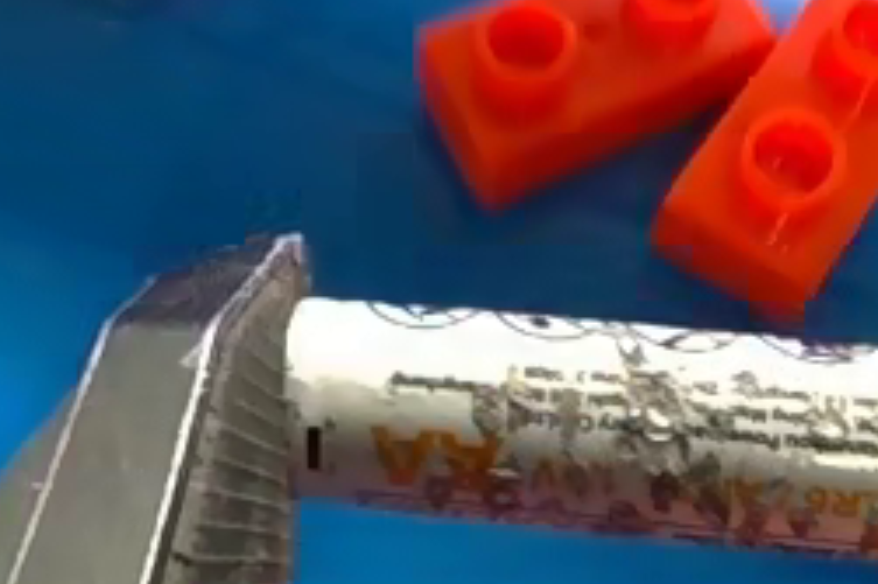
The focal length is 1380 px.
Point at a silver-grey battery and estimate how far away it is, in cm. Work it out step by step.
Position in the image: (697, 435)
Opposite edges: (643, 533), (664, 328)
Apparent span = √((664 − 643)² + (533 − 328)²) = 206 px
Actual span ≈ 1.3 cm
Depth = focal length × actual span / apparent span = 1380 × 1.3 / 206 = 8.7 cm
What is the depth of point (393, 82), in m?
0.142
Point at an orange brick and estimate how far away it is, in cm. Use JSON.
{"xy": [610, 50], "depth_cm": 13.6}
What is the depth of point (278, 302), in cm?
9.2
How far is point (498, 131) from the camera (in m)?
0.133
